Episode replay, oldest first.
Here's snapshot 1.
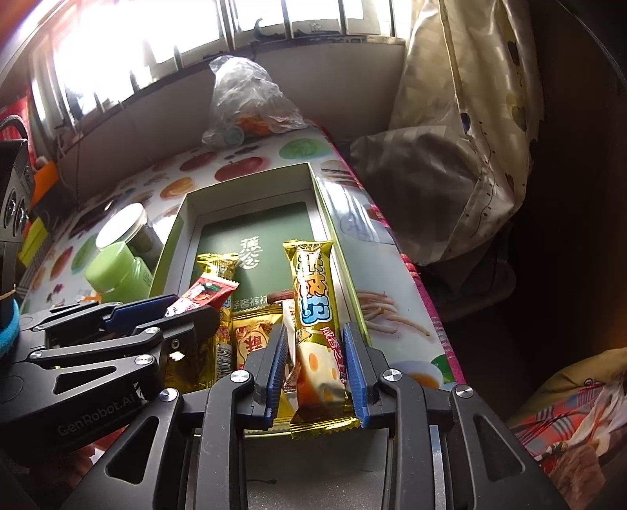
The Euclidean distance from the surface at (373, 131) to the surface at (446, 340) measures 0.612 m.
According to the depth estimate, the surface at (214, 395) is 0.066 m from the camera.
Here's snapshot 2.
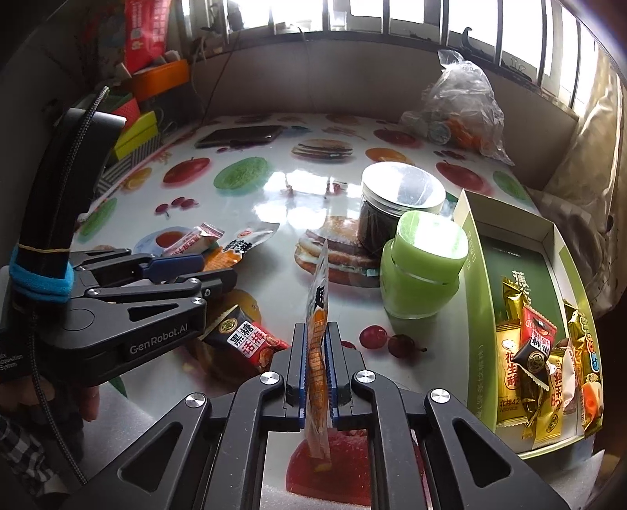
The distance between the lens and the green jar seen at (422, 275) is 0.129 m.
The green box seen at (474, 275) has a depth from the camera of 0.162 m.
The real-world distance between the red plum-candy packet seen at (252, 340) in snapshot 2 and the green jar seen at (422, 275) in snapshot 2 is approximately 0.112 m.
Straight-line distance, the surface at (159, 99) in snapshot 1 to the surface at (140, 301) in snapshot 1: 0.606 m.
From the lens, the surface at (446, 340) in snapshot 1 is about 0.144 m away.
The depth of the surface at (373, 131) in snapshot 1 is 0.577 m.
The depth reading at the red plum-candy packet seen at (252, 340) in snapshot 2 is 0.146 m.
